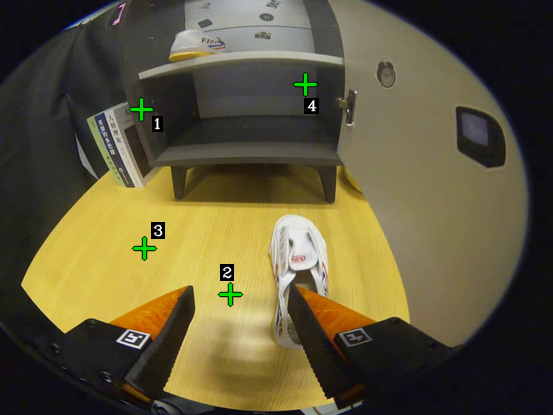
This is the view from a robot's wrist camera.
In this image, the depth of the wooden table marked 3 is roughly 12.0 in.
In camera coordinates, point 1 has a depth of 9.1 in.
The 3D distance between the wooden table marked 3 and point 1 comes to 11.7 in.
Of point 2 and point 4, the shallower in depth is point 2.
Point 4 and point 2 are 23.7 in apart.
